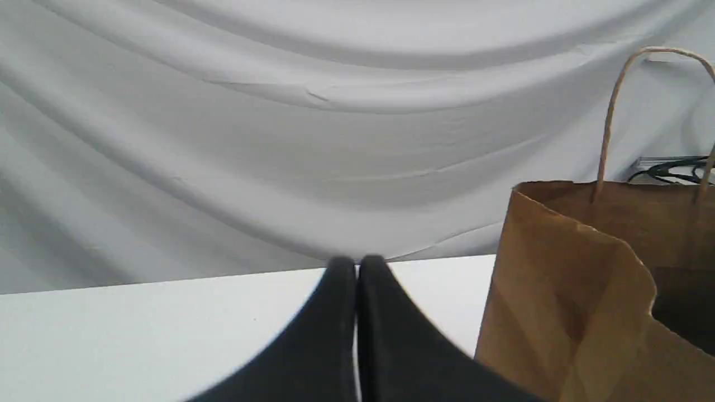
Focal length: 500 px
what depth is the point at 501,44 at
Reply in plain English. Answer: The camera depth at the point at 501,44 is 112.7 cm.
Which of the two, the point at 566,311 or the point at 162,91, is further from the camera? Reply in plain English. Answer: Of the point at 566,311 and the point at 162,91, the camera is farther from the point at 162,91.
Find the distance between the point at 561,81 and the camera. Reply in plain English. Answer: Measured from the camera, the point at 561,81 is 125.1 cm away.
